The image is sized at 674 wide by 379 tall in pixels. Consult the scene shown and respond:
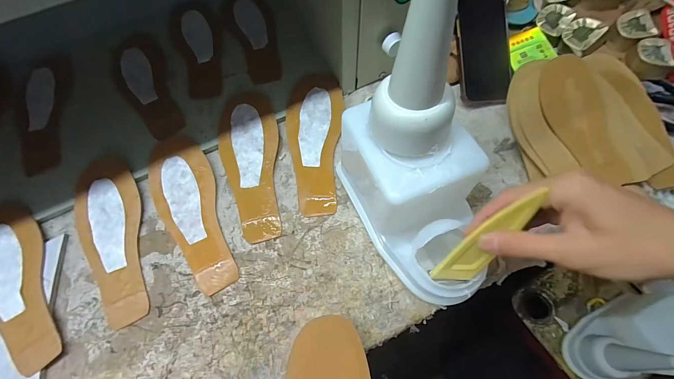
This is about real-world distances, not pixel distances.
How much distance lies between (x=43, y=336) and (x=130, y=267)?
100 millimetres

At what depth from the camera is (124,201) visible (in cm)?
37.4

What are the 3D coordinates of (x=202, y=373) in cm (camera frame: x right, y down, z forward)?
(-13.8, 18.7, 30.5)

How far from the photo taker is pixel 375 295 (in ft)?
1.092

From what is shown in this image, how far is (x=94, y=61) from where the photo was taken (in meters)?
0.461

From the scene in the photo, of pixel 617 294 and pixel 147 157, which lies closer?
pixel 147 157

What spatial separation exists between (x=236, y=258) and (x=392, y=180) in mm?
209

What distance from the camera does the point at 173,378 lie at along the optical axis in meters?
0.303

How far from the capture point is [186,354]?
1.025ft

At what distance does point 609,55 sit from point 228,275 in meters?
0.569

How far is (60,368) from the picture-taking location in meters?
0.306

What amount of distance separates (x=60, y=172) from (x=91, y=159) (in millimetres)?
47

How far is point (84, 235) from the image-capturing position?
0.359 meters

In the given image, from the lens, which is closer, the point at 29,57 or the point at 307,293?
the point at 307,293

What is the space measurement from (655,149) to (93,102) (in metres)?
0.727

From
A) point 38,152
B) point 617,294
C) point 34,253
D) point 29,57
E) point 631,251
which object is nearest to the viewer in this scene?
point 631,251

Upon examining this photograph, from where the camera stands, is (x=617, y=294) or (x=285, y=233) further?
(x=617, y=294)

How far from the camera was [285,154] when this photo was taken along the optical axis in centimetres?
41.3

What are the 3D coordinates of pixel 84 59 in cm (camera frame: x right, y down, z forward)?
(-39.1, -20.1, 46.2)

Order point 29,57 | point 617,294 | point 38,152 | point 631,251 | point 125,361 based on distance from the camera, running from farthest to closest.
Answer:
1. point 617,294
2. point 29,57
3. point 38,152
4. point 125,361
5. point 631,251

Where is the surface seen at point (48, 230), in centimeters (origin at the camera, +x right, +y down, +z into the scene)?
(-35.3, 5.1, 36.2)

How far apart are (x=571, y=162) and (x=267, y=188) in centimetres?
36.4

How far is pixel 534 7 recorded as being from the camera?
48.1 cm
